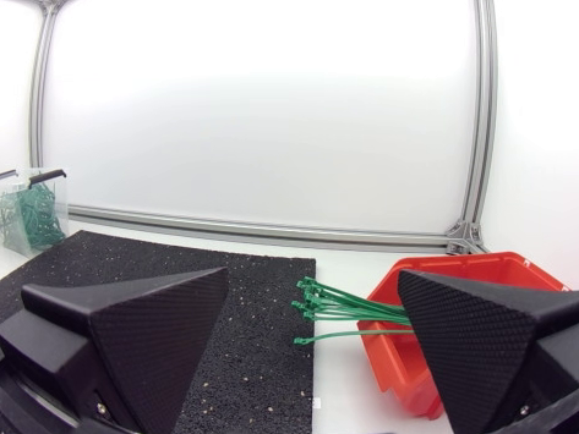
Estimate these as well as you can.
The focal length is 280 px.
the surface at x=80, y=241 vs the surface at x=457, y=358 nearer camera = The surface at x=457, y=358.
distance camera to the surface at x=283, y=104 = 22.3 inches.
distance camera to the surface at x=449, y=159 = 22.1 inches.
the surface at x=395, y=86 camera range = 20.7 inches.
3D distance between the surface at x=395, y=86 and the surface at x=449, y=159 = 8.4 inches.
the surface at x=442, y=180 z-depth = 22.8 inches.
